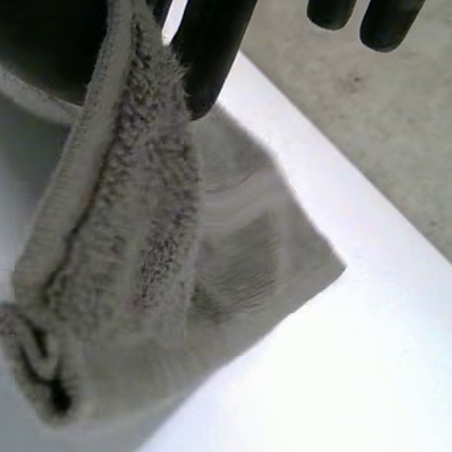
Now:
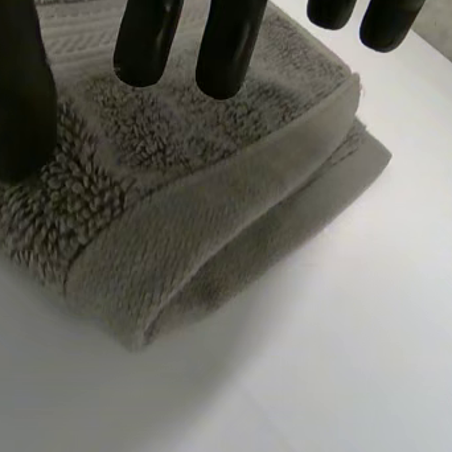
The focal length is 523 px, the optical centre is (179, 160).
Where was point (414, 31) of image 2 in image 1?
[337, 148]
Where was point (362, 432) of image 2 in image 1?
out of view
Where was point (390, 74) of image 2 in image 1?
[306, 205]
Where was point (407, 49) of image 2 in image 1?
[327, 172]
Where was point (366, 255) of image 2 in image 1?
[260, 398]
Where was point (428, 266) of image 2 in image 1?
[311, 403]
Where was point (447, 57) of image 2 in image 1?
[363, 174]
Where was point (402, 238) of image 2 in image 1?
[292, 379]
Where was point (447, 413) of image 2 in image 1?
out of view
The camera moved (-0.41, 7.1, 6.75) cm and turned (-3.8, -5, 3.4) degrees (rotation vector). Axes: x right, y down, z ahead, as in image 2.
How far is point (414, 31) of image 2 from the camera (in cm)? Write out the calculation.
In image 1: (337, 148)
Lens distortion: small
With the camera's turn undone = (337, 148) rotated by (3.8, 5, -3.4) degrees = (387, 101)
Disparity in y = 101 - 31 = 70 px
Pixels from centre = 101 - 160 = -59 px
Depth = (focal length · move down - pixels from centre · move ahead) / disparity = (523 · 7.1 - (-59) · 6.75) / 70 = (3713.3 - (-398.25)) / 70 = 4111.55 / 70 = 58.7 cm
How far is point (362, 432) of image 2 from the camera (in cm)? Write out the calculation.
In image 1: out of view, so can't triangulate
Depth by eye ≈ 18.6 cm
